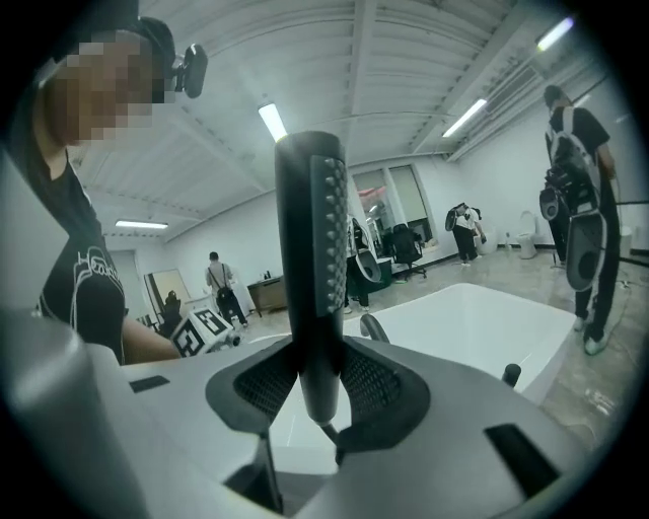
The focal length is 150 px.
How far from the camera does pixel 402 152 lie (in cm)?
300.3

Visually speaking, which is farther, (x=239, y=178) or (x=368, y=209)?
(x=368, y=209)

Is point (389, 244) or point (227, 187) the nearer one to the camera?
point (227, 187)

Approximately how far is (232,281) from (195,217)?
1.911 m

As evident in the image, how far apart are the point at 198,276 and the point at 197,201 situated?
2123 millimetres

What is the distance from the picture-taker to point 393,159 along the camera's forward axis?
125.95 inches

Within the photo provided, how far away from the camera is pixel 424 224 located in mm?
3397

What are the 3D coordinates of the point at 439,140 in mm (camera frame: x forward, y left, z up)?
(2500, -2806, 2890)

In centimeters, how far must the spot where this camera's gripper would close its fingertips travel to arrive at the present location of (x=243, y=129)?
257.4

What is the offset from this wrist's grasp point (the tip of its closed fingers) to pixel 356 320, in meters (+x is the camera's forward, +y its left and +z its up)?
(0.738, -0.212, -0.287)

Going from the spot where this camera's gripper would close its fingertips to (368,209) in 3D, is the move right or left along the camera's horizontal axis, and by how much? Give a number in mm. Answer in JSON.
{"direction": "right", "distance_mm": 1150}

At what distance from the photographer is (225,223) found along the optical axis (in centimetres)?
349.2

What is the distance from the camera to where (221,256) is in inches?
140.86

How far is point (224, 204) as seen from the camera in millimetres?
3313

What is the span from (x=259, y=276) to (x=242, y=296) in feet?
2.370

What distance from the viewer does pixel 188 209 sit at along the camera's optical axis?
2882mm

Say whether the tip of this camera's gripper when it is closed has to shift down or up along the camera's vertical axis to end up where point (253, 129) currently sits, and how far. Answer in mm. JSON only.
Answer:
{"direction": "up", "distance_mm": 1890}

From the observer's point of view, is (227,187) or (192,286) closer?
(227,187)

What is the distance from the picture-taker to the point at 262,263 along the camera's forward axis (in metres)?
3.554

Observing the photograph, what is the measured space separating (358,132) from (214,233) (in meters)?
4.039

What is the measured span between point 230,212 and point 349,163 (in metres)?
3.124

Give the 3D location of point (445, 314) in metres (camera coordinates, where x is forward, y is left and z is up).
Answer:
(0.781, -0.785, -0.331)

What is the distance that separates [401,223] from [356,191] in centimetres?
129.3

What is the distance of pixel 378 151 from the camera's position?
297.4 centimetres

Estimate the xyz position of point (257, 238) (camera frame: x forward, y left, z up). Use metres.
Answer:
(3.509, 1.539, 0.567)
